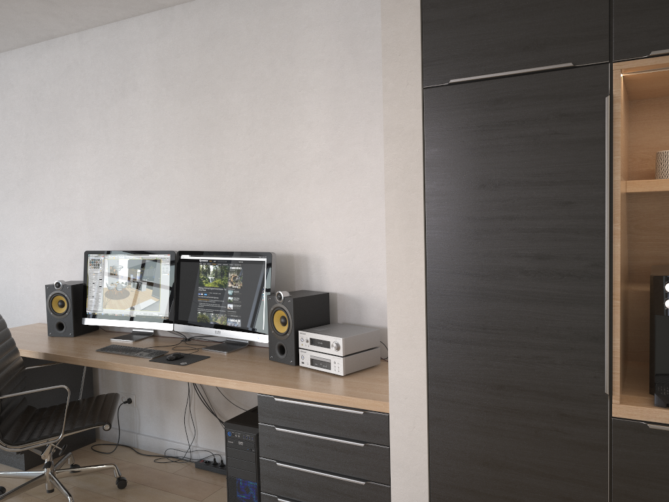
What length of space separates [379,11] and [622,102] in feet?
4.38

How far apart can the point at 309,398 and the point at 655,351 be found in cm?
127

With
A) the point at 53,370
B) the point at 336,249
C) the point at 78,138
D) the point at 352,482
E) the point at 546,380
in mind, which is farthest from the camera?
the point at 78,138

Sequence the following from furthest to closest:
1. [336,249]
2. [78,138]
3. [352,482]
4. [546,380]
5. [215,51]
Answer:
[78,138] → [215,51] → [336,249] → [352,482] → [546,380]

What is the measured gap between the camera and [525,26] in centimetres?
186

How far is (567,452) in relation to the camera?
1.89 metres

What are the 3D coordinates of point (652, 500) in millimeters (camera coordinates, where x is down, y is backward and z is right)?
(762, -1772, 972)

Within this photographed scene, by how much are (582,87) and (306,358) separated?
1627 millimetres

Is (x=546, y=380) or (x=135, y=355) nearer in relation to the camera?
(x=546, y=380)

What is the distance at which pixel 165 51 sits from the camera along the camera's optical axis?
3416 millimetres

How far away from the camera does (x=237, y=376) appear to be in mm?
2613

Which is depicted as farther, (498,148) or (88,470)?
(88,470)

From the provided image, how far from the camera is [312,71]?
294 cm

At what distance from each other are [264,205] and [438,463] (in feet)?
5.38

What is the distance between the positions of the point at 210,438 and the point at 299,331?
3.85 feet

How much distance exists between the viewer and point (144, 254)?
11.3 ft

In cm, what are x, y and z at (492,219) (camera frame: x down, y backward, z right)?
(-11, -195, 53)

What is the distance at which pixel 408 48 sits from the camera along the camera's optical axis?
2057 millimetres

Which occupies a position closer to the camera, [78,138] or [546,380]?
[546,380]

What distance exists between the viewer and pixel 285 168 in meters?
3.06

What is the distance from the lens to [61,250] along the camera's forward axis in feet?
13.1

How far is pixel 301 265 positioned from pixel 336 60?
3.44 ft

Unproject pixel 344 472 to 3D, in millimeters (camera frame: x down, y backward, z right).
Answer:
(880, -2304, 40)
